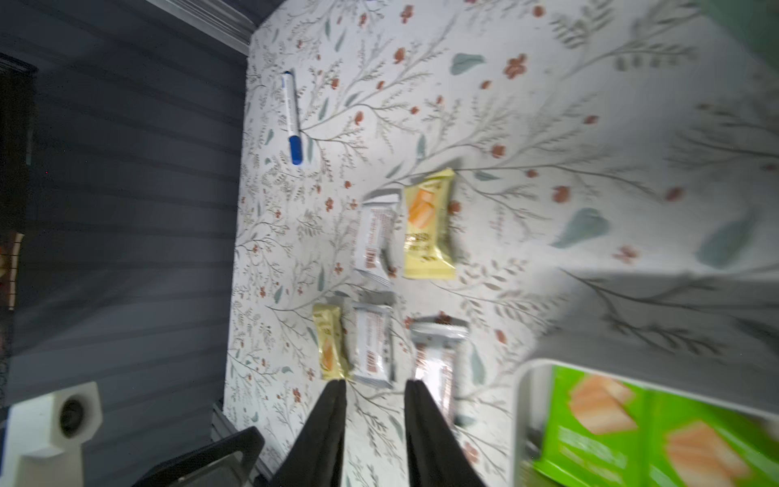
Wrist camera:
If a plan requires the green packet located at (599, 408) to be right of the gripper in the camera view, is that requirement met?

yes

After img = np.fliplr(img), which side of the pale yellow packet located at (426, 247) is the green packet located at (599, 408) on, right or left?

left

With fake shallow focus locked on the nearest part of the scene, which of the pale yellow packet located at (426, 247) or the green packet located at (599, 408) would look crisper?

the green packet

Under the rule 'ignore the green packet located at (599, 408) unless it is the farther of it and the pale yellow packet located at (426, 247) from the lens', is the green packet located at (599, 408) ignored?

yes

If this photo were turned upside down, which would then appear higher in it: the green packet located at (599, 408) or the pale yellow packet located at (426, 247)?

the green packet

